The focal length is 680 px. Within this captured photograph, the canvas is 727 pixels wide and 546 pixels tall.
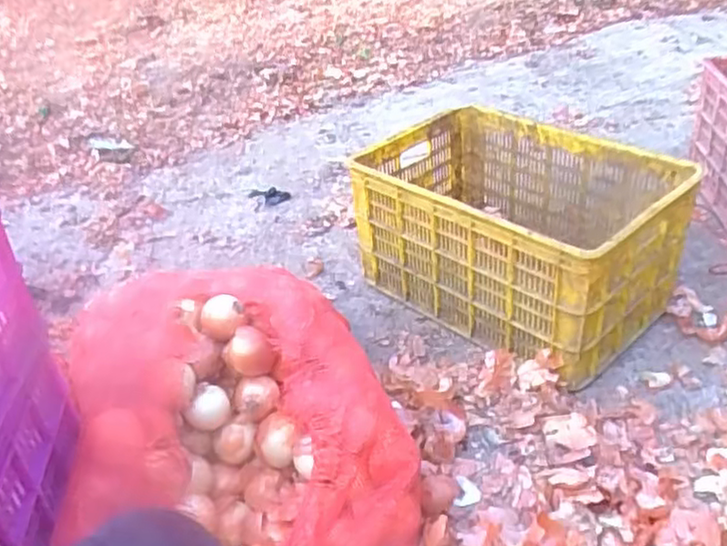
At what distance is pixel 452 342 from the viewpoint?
123.0 cm

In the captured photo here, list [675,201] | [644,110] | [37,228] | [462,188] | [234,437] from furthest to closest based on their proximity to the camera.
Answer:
[644,110] > [37,228] > [462,188] > [675,201] > [234,437]

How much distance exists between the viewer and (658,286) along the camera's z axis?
1174 millimetres

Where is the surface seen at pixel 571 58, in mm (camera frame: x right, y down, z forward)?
(721, -741, 2360)

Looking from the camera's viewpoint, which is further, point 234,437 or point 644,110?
point 644,110

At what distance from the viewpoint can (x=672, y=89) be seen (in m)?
2.007

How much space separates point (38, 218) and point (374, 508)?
1.257m

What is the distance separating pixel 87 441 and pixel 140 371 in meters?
0.110

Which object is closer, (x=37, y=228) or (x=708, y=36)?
(x=37, y=228)

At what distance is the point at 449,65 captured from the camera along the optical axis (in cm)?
250.1

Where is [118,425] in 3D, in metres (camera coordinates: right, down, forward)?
(-0.305, 0.190, 0.845)

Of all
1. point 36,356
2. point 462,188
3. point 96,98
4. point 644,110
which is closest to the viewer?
point 36,356

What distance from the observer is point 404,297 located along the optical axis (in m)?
1.323

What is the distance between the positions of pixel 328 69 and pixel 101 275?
1.278 metres

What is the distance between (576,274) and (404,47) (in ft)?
6.075

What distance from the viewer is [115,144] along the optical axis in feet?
6.624

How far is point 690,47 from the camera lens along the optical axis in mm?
2297

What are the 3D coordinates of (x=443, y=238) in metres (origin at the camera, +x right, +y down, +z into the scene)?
(0.137, -0.058, 1.161)

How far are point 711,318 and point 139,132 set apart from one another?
1681 mm

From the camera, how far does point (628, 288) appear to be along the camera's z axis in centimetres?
107.3

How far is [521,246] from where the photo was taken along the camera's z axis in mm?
1024

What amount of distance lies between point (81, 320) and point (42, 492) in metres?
0.325
